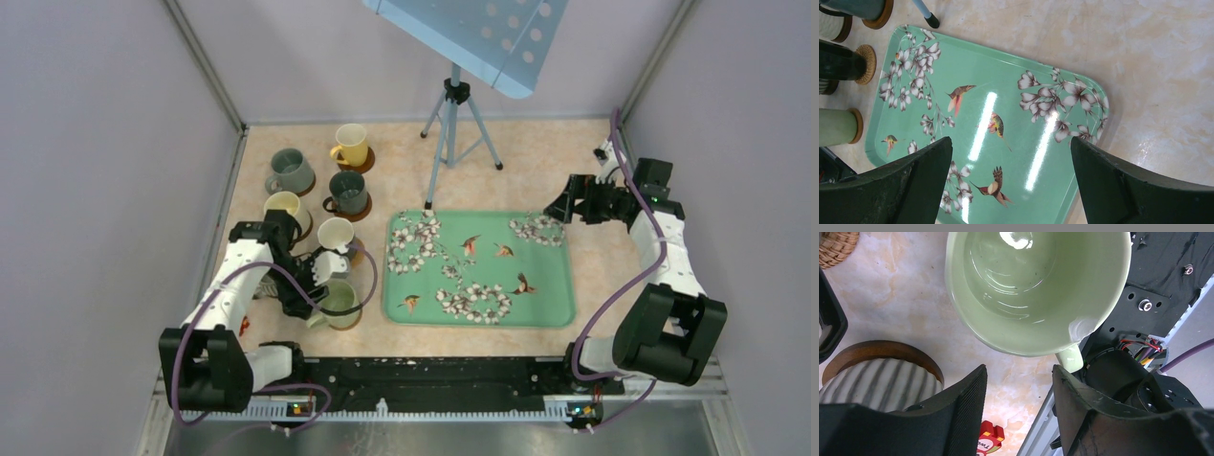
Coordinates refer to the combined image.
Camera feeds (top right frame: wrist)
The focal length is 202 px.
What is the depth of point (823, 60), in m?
0.42
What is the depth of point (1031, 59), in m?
0.29
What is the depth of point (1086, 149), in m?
0.12
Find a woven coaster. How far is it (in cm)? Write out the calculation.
Pixel: (865, 58)
Opposite edges: (865, 44), (865, 84)
Size in pixels = 84 - 44 = 40 px
Real size ≈ 9.7 cm
Depth = focal length * real size / size in pixels = 202 * 9.7 / 40 = 49.0 cm
